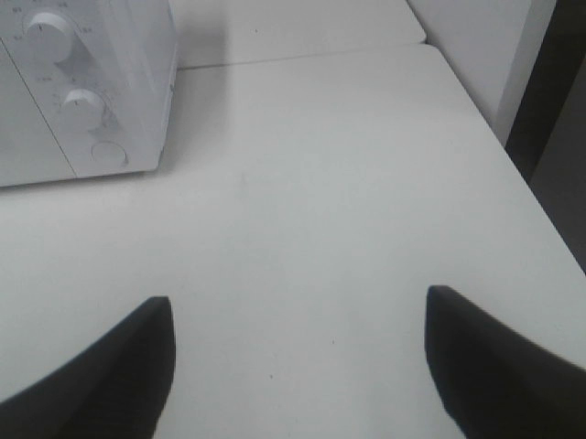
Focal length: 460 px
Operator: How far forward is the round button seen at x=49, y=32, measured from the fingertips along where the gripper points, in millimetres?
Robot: ~328 mm
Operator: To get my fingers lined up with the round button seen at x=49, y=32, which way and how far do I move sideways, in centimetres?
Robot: Left: 20.5 cm
